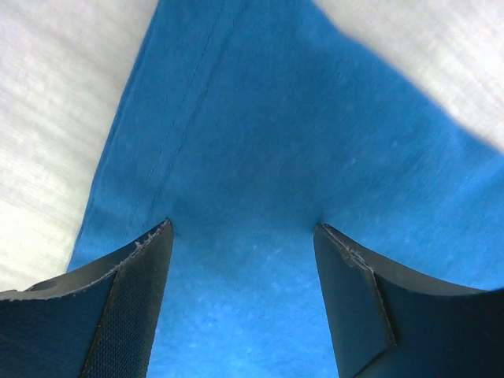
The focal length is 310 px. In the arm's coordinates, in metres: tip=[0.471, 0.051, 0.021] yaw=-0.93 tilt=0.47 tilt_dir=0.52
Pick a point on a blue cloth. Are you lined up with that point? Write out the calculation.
Blue cloth: at (261, 127)
Where the gripper would land: (245, 221)
Gap right in the image: about 0.007 m
Gap up in the image: about 0.047 m
Image right, in the arm's axes = (cos(yaw), sin(yaw)) = (cos(-0.93), sin(-0.93)) = (0.598, -0.802)
Image up, in the arm's axes = (-sin(yaw), cos(yaw)) = (0.802, 0.598)
Move = gap right * image right + gap up * image up = 0.007 * (0.598, -0.802) + 0.047 * (0.802, 0.598) = (0.042, 0.022) m
New position = tip + move = (0.471, 0.051) + (0.042, 0.022) = (0.513, 0.073) m
Distance to move = sqrt(0.042^2 + 0.022^2) = 0.047 m
Lined up (within 0.02 m)? 0.047 >= 0.02, so no
